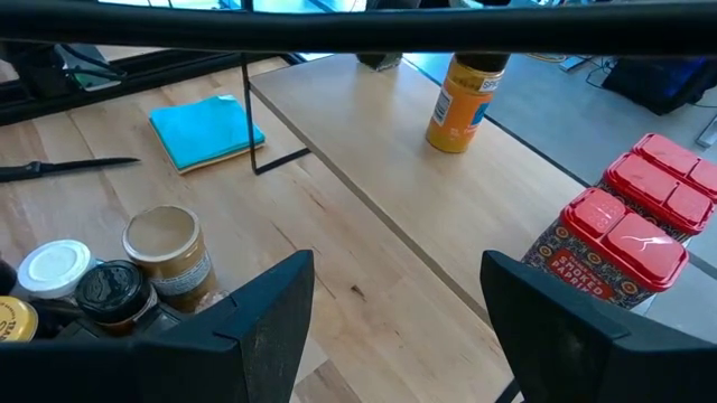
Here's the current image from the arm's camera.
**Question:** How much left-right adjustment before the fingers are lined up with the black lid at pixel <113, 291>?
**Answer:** left by 19.8 centimeters

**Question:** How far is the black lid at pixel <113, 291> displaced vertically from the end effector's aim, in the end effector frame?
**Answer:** down by 10.0 centimeters

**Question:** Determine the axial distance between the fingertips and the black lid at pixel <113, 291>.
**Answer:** 13.2 centimeters

